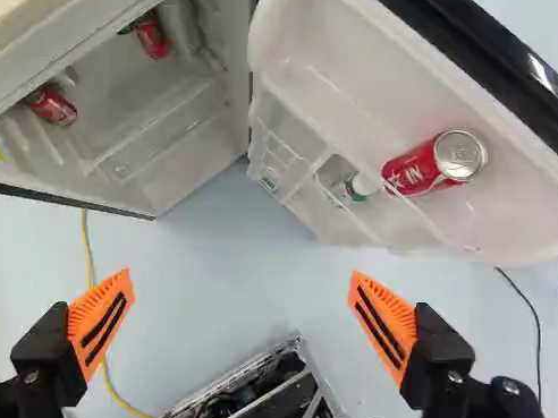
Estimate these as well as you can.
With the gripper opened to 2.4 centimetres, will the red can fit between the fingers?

no

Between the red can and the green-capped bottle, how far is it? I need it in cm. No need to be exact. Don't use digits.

thirteen centimetres

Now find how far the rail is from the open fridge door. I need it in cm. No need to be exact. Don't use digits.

nineteen centimetres

